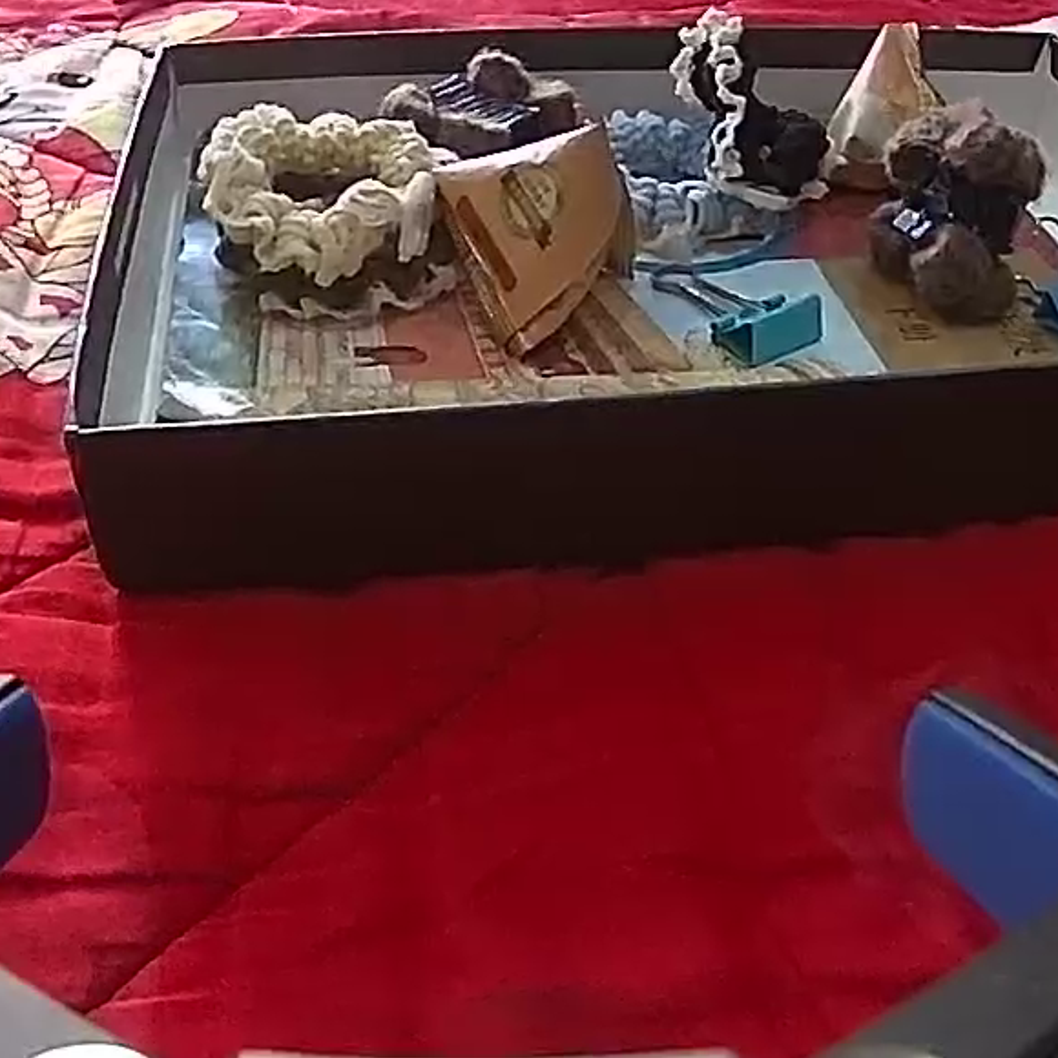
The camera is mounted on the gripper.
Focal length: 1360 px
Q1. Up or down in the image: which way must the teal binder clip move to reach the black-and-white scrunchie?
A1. up

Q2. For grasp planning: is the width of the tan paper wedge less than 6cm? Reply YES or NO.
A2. YES

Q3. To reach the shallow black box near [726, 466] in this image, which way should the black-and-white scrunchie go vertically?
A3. down

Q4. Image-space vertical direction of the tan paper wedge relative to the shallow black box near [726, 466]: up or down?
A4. up

